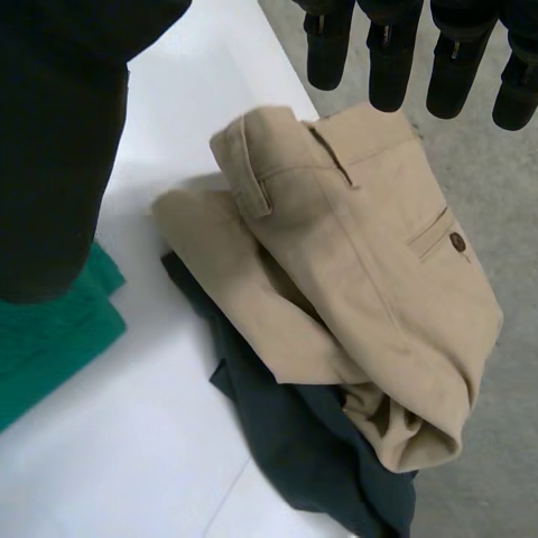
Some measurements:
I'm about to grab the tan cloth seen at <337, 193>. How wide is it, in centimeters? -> 21.3
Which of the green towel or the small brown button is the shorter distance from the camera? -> green towel
